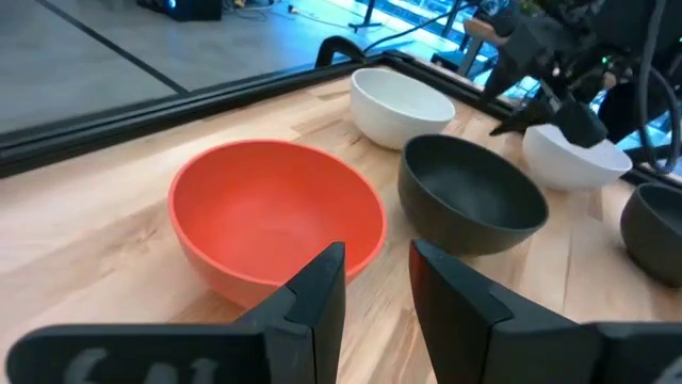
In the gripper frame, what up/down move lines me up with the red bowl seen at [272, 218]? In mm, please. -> Down 68 mm.
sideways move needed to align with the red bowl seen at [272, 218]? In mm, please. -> Left 75 mm.
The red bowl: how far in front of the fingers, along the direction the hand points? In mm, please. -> Approx. 184 mm.
